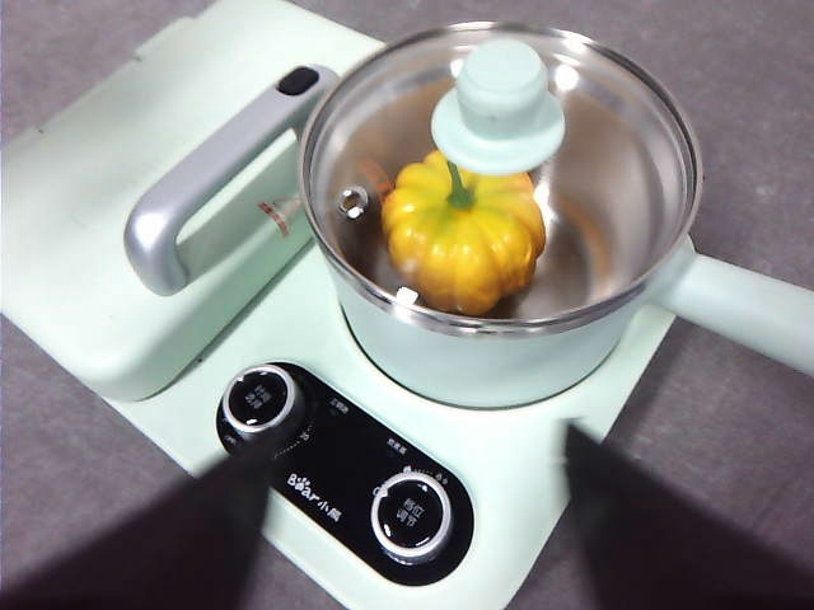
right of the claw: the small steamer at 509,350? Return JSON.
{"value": true}
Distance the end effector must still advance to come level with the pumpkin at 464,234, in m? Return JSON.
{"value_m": 0.154}
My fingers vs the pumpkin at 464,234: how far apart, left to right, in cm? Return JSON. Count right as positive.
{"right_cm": 2.1}
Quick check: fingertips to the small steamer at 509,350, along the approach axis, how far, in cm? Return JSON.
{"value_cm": 8.5}
